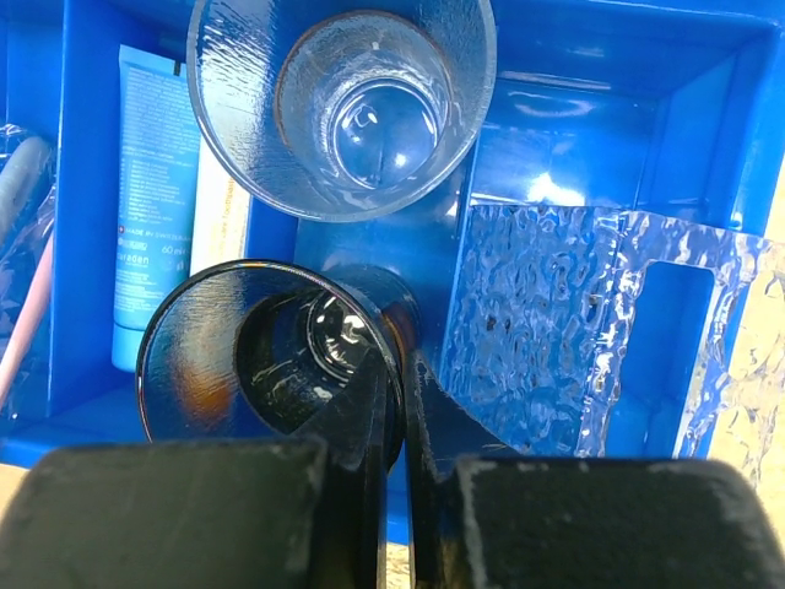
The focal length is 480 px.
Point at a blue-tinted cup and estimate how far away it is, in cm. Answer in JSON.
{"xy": [339, 107], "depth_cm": 20.9}
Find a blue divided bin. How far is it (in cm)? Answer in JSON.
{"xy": [631, 104], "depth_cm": 21.9}
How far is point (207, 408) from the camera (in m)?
0.16
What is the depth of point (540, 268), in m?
0.15
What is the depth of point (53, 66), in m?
0.24
